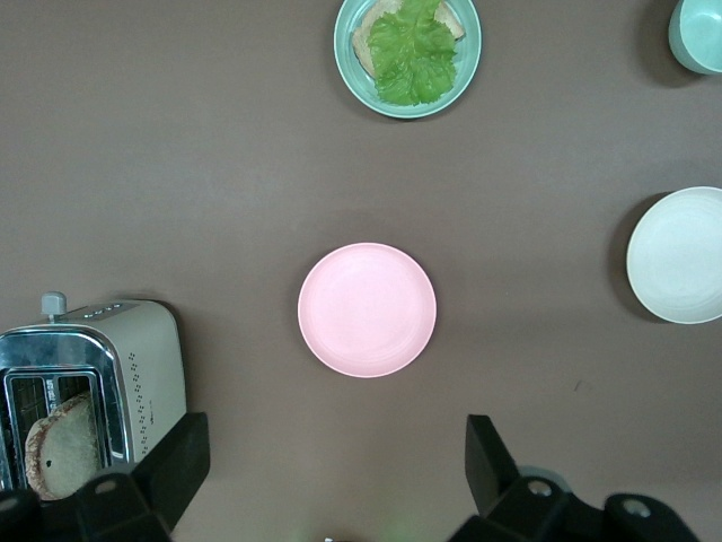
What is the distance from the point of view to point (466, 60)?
23.12 inches

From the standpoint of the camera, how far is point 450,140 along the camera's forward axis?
2.026 ft

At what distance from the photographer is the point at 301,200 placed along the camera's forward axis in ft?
2.062

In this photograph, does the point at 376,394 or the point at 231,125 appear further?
the point at 376,394

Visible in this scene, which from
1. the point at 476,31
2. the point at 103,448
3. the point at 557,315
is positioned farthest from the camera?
the point at 557,315

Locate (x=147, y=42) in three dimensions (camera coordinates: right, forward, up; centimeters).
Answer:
(-30.0, 59.8, 32.2)

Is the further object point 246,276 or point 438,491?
point 438,491

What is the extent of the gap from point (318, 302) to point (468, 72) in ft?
1.247

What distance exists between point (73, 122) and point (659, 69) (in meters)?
0.825

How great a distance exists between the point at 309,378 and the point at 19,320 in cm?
44.3

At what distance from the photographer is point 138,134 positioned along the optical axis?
0.614 metres

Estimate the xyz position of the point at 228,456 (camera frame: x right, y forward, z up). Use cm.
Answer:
(-21.3, 68.2, -28.3)

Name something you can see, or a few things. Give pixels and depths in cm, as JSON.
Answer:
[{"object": "pink plate", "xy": [367, 311], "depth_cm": 64.8}]

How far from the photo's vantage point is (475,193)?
628 millimetres

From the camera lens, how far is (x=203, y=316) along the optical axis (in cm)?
65.1

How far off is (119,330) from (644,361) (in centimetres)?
73.7

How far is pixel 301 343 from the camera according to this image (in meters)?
0.658

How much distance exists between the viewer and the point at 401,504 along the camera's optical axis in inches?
27.28
